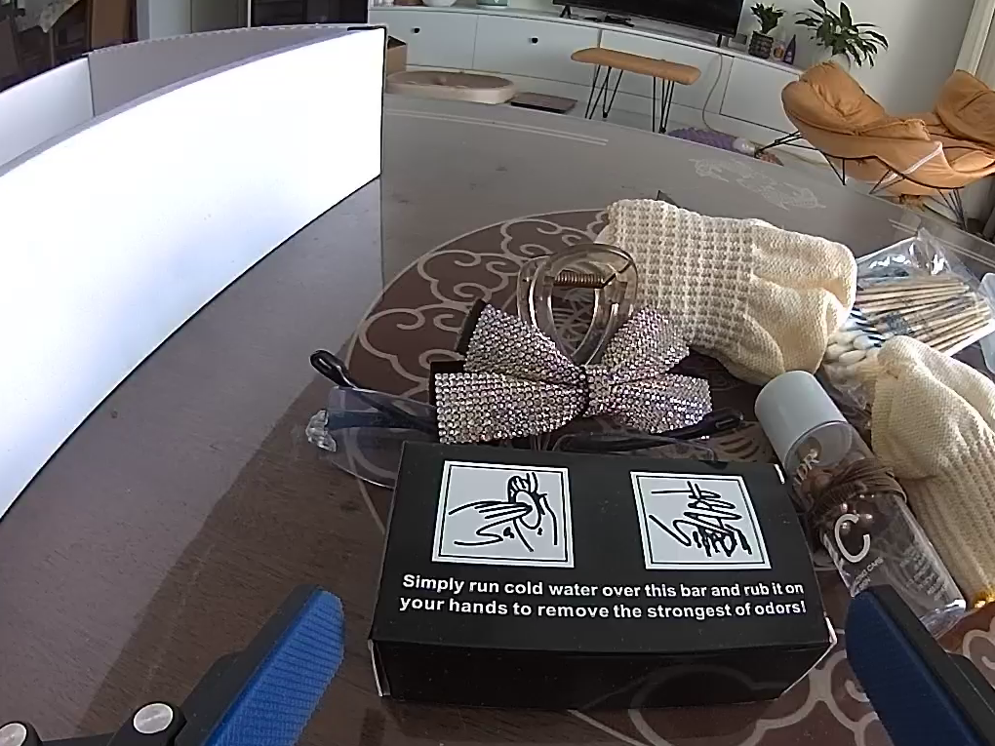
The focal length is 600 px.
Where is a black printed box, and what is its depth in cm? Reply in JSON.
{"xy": [537, 579], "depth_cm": 12.4}
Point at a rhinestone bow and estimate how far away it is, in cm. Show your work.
Pixel: (515, 386)
Opposite edges: (435, 376), (675, 364)
Size in pixels = sqrt((675 - 435)^2 + (376 - 364)^2) = 240 px
Actual size: about 7.3 cm
Distance from the camera = focal length * actual size / size in pixels = 600 * 7.3 / 240 = 18.2 cm
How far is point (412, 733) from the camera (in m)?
0.125
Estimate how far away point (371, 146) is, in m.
0.329
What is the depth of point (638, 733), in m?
0.133
